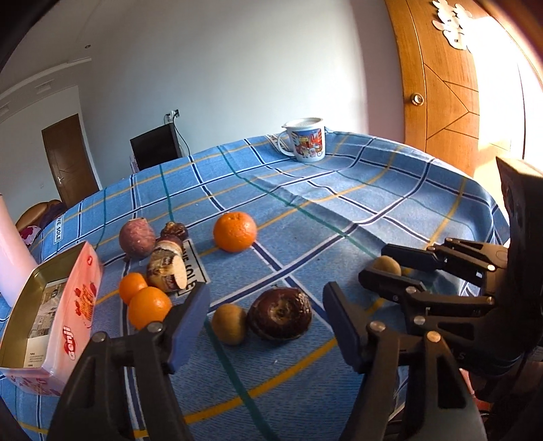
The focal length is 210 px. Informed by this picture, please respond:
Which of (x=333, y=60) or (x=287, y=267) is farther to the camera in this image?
(x=333, y=60)

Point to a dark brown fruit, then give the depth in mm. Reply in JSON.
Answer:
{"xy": [279, 313], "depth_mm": 124}

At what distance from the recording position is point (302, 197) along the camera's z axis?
29.0 cm

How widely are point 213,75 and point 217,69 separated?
0.057m

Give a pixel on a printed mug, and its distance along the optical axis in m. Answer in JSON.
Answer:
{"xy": [304, 138], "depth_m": 0.429}

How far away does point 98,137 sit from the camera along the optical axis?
2378 mm

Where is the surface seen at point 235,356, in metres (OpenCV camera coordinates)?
(-0.021, 0.084, 0.121)

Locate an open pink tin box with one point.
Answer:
(51, 325)

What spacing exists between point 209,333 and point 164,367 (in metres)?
0.087

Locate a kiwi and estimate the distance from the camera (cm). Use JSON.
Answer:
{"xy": [229, 323], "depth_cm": 12.3}

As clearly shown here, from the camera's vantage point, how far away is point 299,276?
0.577 ft

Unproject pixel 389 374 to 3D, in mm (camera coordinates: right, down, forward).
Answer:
(40, 46, 46)

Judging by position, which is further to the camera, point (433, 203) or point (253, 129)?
point (253, 129)

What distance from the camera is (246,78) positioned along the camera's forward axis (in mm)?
1075

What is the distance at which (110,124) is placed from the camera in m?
2.028

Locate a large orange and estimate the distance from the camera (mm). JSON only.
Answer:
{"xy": [234, 231], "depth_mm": 203}

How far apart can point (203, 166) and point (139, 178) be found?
0.157 metres

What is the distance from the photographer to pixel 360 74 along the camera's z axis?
784 mm

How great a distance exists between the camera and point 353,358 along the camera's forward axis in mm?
66

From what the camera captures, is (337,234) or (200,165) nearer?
(337,234)

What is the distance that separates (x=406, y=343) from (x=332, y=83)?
1.239 metres

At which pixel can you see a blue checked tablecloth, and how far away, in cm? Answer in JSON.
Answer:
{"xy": [339, 189], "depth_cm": 31.1}

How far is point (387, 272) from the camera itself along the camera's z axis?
140 millimetres
